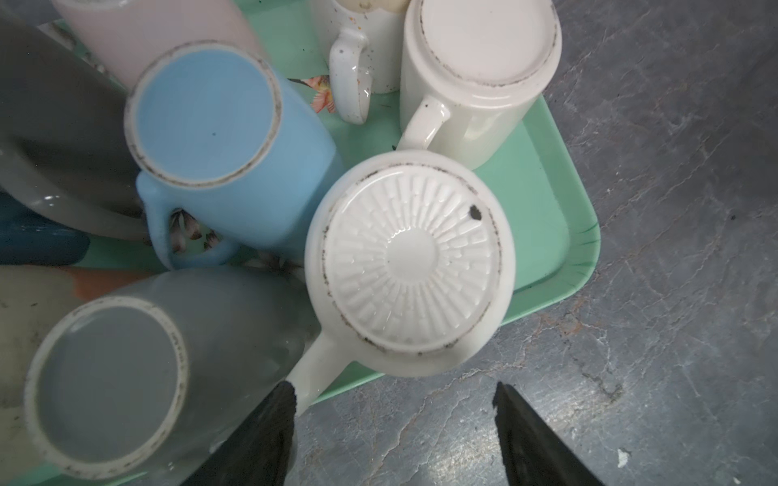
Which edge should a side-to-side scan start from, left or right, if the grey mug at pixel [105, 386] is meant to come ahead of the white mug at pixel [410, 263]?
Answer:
left
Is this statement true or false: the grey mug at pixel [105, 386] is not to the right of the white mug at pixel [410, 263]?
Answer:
true
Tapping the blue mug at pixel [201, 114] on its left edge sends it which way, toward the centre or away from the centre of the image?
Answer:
toward the centre
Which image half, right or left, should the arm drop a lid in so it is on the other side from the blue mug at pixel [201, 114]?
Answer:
right
